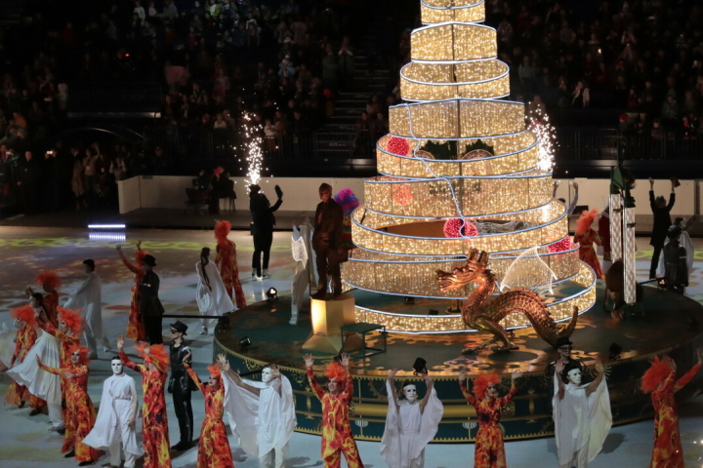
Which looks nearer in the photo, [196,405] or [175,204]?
[196,405]

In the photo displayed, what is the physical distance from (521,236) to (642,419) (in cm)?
302

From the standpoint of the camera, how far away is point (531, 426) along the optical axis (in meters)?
14.3

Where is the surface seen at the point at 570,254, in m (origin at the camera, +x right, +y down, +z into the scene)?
(2.98, 0.28, 17.32)

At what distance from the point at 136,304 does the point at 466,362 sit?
521cm

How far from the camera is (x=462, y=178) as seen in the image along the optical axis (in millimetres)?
16926

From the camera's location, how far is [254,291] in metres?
23.1

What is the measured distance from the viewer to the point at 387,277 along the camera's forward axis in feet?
55.7

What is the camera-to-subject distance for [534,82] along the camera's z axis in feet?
105

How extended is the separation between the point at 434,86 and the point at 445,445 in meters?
5.22

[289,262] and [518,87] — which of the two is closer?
[289,262]

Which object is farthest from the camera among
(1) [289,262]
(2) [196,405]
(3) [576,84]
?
(3) [576,84]

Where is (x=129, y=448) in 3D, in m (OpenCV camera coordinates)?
(-2.38, 2.30, 13.88)

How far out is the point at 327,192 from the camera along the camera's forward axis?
17104 millimetres

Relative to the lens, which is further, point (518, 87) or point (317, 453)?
point (518, 87)

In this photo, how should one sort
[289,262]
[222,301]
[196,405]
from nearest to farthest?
[196,405] → [222,301] → [289,262]

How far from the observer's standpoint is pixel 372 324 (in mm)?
16798

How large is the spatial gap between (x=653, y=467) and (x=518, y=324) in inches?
173

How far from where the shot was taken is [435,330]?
53.8ft

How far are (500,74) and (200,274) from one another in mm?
5960

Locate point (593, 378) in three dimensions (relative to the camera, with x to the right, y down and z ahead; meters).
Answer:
(2.39, 1.43, 12.57)

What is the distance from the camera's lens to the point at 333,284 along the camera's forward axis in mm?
16672

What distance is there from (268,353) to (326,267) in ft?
5.06
